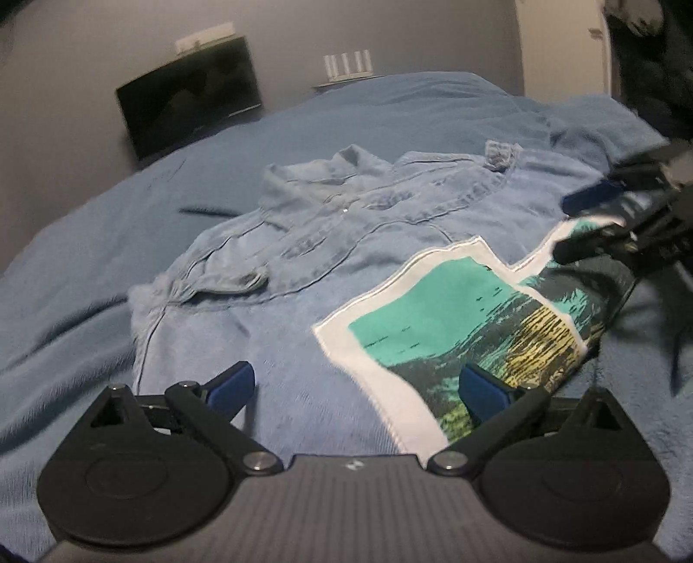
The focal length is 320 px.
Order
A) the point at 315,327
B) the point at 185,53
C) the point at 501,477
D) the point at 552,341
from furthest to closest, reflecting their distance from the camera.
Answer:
the point at 185,53, the point at 315,327, the point at 552,341, the point at 501,477

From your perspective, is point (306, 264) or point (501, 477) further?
point (306, 264)

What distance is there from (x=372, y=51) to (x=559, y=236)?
1846 millimetres

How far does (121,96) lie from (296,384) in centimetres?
175.8

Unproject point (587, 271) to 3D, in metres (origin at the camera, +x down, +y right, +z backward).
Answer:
(-0.015, 0.177, -0.193)

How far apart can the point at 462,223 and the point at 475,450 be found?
0.840 ft

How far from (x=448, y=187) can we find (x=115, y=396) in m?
0.36

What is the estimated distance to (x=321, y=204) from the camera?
1.186 feet

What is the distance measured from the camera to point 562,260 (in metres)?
0.20

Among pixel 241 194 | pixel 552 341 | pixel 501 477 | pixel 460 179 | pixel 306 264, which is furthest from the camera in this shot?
pixel 241 194

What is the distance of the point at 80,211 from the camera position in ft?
2.17

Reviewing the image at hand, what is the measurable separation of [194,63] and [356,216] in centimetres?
156.1

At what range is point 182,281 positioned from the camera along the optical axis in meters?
0.28

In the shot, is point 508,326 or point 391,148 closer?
point 508,326

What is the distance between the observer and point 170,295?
260 mm

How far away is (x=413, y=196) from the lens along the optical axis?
0.34 metres

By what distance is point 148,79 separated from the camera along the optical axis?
109.6 centimetres

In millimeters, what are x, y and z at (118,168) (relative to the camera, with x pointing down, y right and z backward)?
(-691, -1301, -1359)

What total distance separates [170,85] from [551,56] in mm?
2434

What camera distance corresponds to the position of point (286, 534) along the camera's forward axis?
4.1 centimetres

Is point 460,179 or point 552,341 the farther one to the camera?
point 460,179

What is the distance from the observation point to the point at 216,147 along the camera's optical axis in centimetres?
71.5

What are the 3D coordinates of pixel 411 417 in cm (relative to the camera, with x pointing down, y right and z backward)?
(6.4, 3.1, -15.5)
